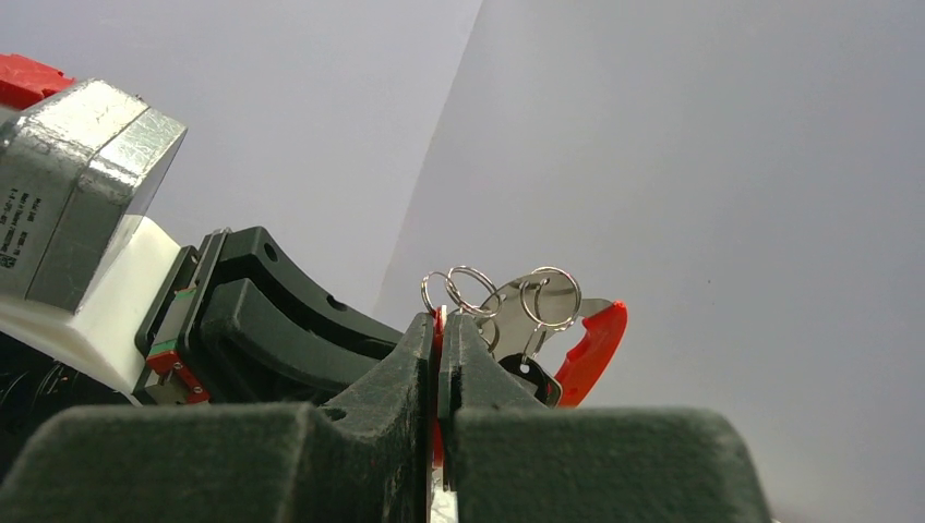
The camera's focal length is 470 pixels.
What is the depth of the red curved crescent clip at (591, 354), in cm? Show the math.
Real span ~ 1.8 cm
Edges: (574, 346), (608, 363)
Apparent span = sqrt((608 - 574)**2 + (363 - 346)**2) = 38 px
Depth = focal length * real span / apparent span = 470 * 1.8 / 38 = 22.3 cm
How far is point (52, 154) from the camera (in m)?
0.094
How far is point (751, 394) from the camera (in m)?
0.624
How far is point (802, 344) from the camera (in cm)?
59.5
